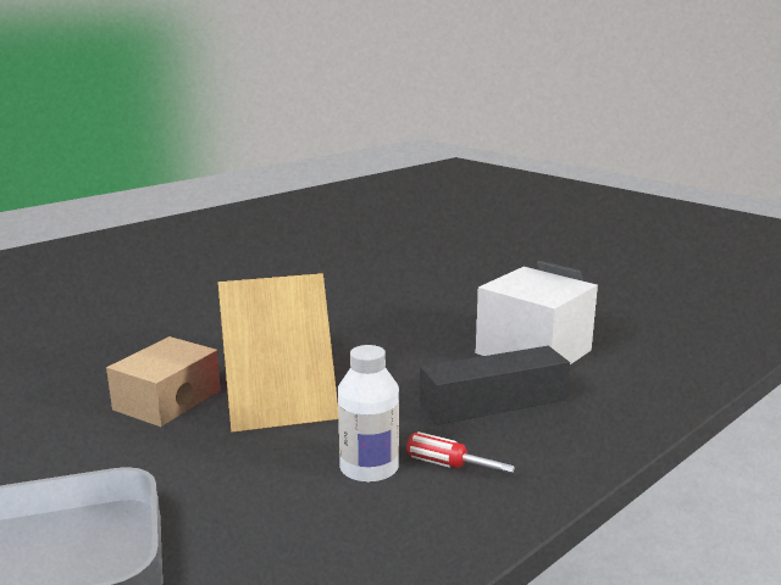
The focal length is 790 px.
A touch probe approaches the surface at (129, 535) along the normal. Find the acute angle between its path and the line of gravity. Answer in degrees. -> 0
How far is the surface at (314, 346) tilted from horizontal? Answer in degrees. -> 59
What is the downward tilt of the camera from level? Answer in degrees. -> 21
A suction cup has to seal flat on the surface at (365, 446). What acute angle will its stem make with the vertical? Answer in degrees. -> 90
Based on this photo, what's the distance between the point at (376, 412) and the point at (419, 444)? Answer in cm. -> 6.9
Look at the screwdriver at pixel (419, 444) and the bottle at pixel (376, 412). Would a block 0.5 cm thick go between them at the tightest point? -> Yes.
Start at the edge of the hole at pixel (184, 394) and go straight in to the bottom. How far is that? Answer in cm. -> 1.7
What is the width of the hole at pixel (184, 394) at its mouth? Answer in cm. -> 2.4
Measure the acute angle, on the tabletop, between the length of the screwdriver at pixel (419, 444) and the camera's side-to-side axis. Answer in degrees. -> 26
